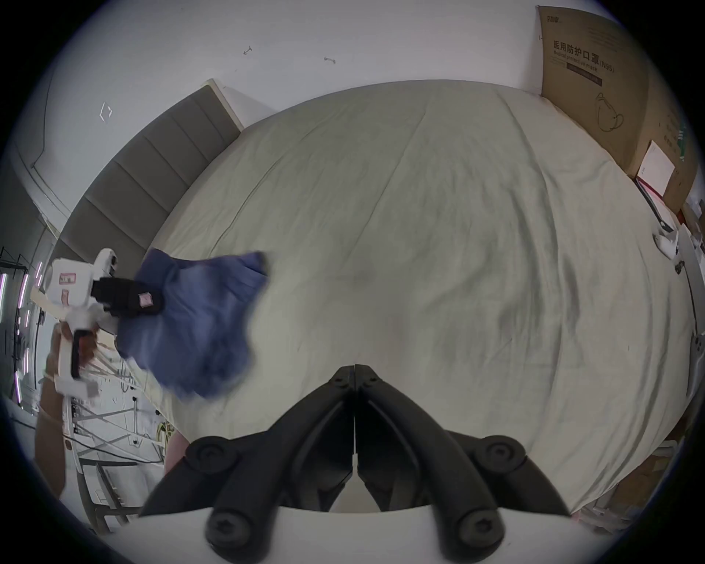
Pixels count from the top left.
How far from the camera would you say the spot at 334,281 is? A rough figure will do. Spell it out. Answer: Twenty-one centimetres
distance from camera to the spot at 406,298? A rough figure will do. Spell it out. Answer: Eighteen centimetres
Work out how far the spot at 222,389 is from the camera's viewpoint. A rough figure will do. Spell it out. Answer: Nineteen centimetres
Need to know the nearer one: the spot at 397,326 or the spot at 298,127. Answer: The spot at 397,326
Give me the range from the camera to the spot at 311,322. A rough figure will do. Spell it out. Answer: Twenty centimetres
